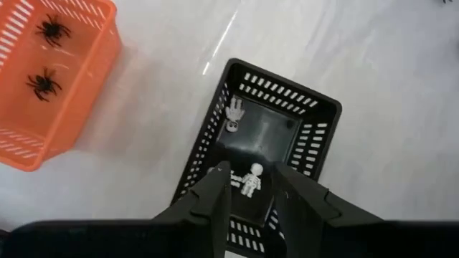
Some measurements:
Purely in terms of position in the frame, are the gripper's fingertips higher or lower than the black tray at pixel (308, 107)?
The gripper's fingertips are lower in the frame.

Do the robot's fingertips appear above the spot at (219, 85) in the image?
No.

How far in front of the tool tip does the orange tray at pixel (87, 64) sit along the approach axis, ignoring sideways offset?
It's 3.8 in.

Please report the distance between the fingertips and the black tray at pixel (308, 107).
The black tray at pixel (308, 107) is 5.6 in away.

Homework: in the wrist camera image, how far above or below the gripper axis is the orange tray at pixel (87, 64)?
It's 1.7 in up.

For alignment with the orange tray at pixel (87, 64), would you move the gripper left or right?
Should be left.

